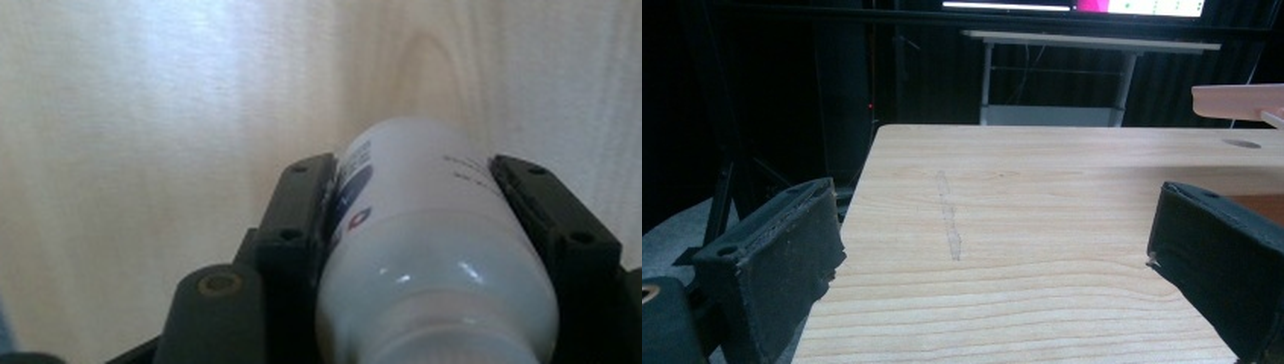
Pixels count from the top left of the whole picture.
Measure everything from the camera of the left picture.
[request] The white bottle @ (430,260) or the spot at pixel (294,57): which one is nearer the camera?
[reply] The white bottle @ (430,260)
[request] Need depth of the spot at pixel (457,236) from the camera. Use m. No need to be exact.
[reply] 0.07 metres
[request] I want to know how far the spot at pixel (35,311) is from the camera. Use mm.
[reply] 164 millimetres
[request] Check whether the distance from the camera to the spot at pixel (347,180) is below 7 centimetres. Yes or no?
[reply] No
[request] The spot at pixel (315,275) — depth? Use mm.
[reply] 78 millimetres
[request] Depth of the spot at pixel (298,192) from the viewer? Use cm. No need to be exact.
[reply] 9 centimetres
